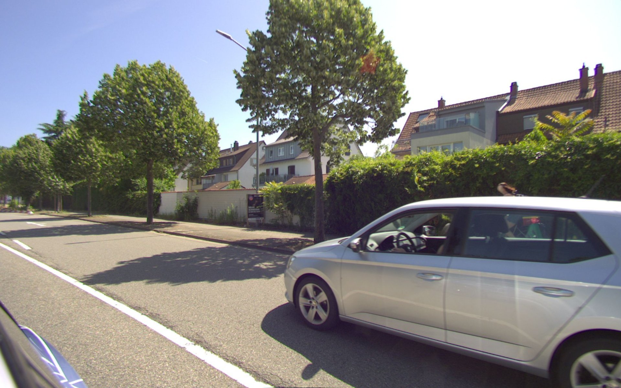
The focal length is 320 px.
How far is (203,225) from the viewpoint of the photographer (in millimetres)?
20329

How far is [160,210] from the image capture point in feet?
82.6

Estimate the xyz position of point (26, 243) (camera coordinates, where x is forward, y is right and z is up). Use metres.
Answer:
(13.05, -11.28, -1.98)

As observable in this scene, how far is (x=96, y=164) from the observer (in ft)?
79.7

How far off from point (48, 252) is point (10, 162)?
52589mm

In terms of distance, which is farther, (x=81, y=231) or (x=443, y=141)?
(x=443, y=141)

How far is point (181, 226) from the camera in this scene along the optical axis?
2083 centimetres

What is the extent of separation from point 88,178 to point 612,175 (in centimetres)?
2826

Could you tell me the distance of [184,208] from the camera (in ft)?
72.7

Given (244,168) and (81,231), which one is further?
(244,168)

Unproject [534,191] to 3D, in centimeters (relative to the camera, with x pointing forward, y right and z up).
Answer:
(764, 543, 3)

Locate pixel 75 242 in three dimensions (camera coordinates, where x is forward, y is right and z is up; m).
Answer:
(13.26, -9.47, -1.97)

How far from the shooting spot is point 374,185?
11231mm

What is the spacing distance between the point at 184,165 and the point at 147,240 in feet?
13.1

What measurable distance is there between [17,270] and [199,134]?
33.5ft

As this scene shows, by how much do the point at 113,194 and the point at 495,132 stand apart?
1381 inches

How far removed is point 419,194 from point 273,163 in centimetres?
3335

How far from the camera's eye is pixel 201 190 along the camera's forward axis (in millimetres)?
60857

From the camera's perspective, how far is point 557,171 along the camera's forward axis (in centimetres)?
736

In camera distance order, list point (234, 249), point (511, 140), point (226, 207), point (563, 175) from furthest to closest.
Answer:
point (511, 140) > point (226, 207) > point (234, 249) > point (563, 175)

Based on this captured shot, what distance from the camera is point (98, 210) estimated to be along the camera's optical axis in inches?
1425

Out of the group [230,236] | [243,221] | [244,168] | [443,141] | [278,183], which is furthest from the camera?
[244,168]
